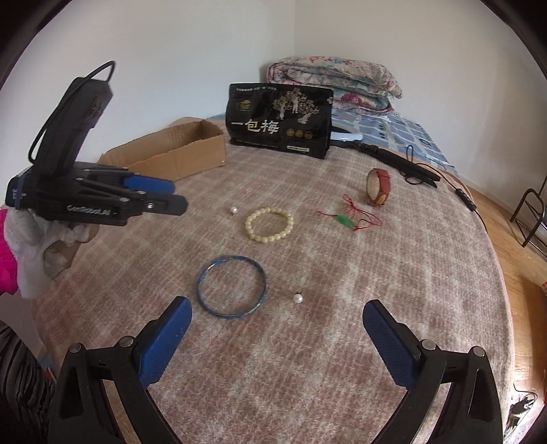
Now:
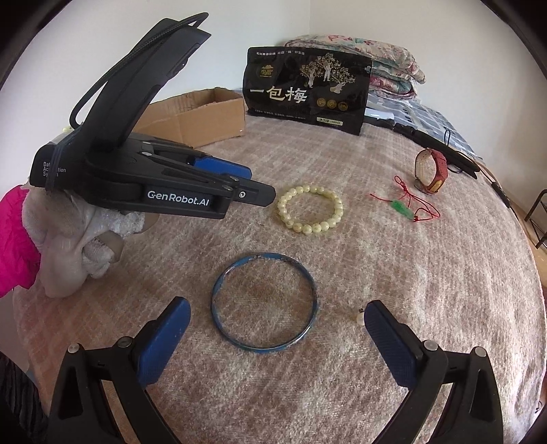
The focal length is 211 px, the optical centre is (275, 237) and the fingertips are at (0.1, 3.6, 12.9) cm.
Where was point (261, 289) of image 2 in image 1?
[230, 279]
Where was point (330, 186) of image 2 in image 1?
[287, 207]
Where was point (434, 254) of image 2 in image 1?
[368, 255]
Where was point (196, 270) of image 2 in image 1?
[188, 268]
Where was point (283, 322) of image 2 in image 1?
[243, 300]
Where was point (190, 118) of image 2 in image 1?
[181, 152]
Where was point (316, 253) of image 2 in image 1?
[269, 256]
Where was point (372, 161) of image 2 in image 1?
[328, 183]
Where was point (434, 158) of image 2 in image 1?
[378, 177]
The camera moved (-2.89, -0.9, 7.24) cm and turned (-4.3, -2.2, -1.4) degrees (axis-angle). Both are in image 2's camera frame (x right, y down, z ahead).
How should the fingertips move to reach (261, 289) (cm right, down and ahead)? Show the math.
In image 1: (230, 279)
Lens distortion: small
Without the rotation = (230, 279) rotated by (4.3, 2.2, 1.4) degrees = (238, 262)
Shift in y = 262 - 289 = -27 px
Pixels from centre = 262 - 237 = 25 px
Depth = (focal length * move down - pixels from centre * move ahead) / shift = (211 * (-0.9) - 25 * 7.24) / (-27) = (-189.9 - 181) / (-27) = -370.9 / (-27) = 13.7 cm
Right of the camera ≈ -1.0 cm
Down from the camera ≈ 3.5 cm
Offset = (right, down, depth) - fingertips = (-1.0, 3.5, 13.7) - (0.1, 3.6, 12.9) = (-1.1, -0.1, 0.8) cm
If I closed now, would that point be between the fingertips? maybe
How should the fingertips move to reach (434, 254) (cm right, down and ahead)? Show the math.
In image 1: (368, 255)
Lens distortion: too large to triangulate
Depth by eye ≈ 15.2 cm
Right of the camera ≈ 14.5 cm
Down from the camera ≈ 1.6 cm
Offset = (right, down, depth) - fingertips = (14.5, 1.6, 15.2) - (0.1, 3.6, 12.9) = (14.4, -2.0, 2.3) cm
If I closed now, would that point be between the fingertips? no
